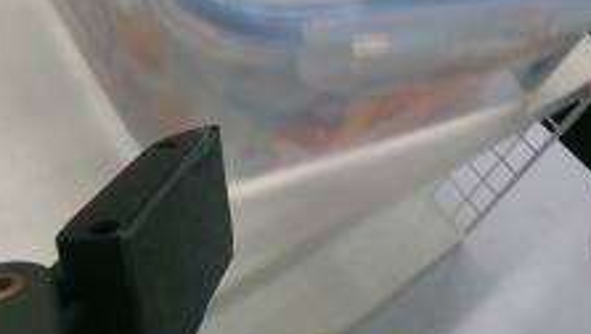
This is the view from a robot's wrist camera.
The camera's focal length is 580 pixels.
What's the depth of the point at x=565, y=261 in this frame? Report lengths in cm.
Roughly 49.2 cm.
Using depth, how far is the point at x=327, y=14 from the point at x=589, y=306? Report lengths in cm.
~44.4 cm
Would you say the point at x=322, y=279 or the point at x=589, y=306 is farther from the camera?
The point at x=589, y=306 is further away.
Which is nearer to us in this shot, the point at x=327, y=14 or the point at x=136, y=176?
the point at x=136, y=176
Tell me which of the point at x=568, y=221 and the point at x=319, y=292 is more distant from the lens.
Probably the point at x=568, y=221.
